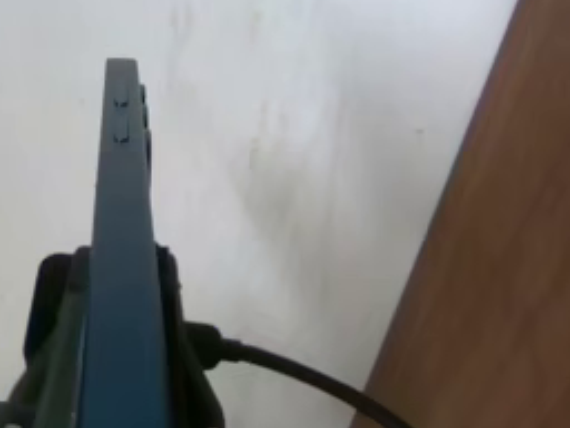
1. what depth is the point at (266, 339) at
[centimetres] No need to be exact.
59
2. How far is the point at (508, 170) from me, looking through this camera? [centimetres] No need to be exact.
48
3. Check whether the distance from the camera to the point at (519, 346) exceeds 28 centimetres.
yes
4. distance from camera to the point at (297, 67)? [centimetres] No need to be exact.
42
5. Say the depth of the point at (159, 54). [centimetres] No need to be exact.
38
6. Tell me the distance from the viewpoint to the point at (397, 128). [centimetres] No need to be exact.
49
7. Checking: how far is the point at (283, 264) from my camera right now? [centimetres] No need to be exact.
54
